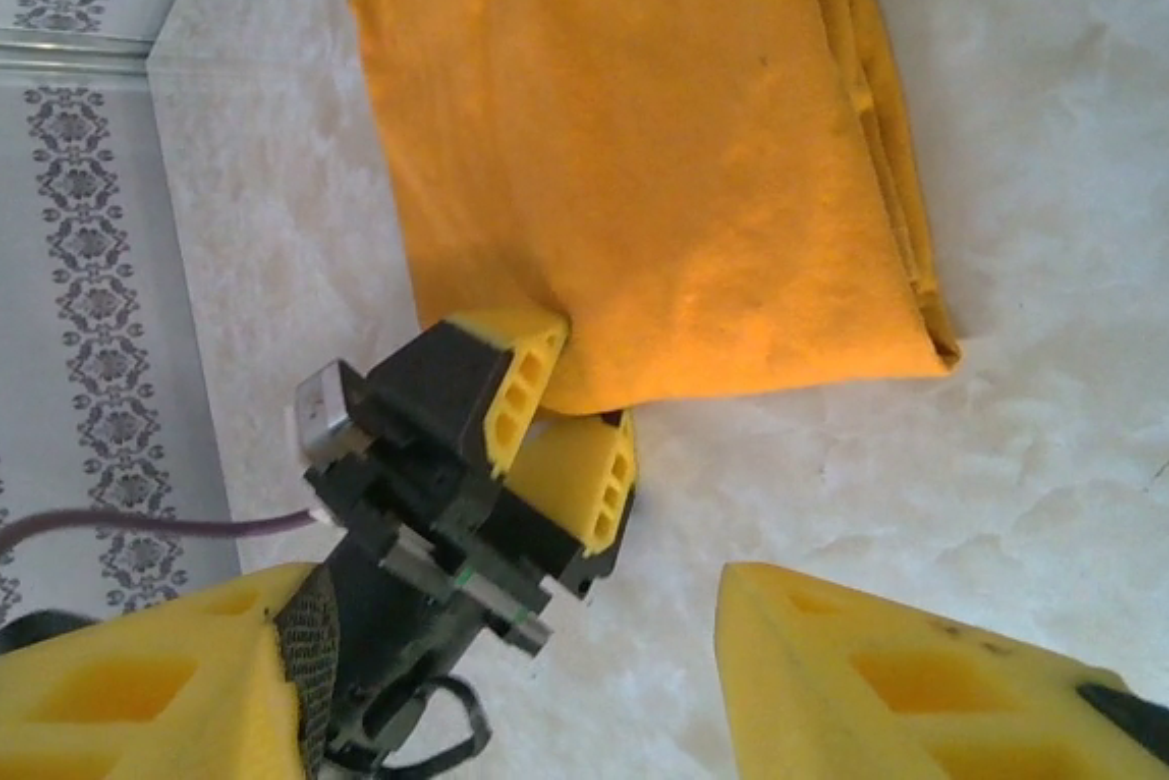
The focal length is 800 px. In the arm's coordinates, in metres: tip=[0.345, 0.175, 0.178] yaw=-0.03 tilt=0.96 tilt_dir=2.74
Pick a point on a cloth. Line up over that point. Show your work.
Cloth: at (634, 82)
Going straight down, the gripper lands at: (1067, 381)
Error right in the picture ≈ -0.120 m
Error up in the picture ≈ 0.080 m
Picture right, in the arm's axes = (cos(yaw), sin(yaw)) = (cos(-0.03), sin(-0.03)) = (1.000, -0.030)
Picture up, in the arm's axes = (-sin(yaw), cos(yaw)) = (0.030, 1.000)
Move = error right × picture right + error up × picture up = -0.120 × (1.000, -0.030) + 0.080 × (0.030, 1.000) = (-0.118, 0.084) m
New position = tip + move = (0.345, 0.175) + (-0.118, 0.084) = (0.227, 0.259) m
Length of the move = √((-0.118)² + 0.084²) = 0.145 m
Lined up to begin with (within 0.02 m)? 0.145 ≥ 0.02, so no
